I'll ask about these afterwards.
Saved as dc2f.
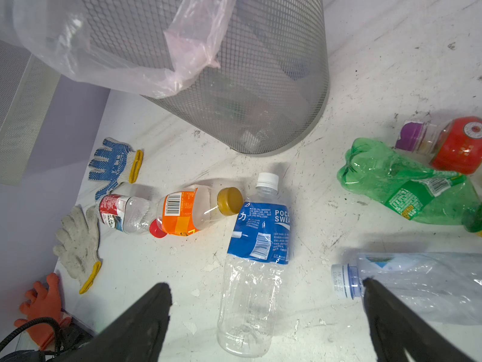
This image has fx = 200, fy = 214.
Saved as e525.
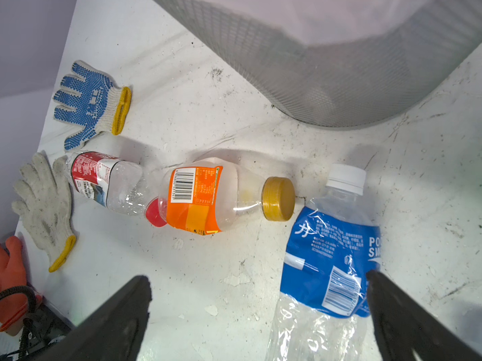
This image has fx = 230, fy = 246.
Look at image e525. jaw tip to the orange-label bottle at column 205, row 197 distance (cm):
17.0
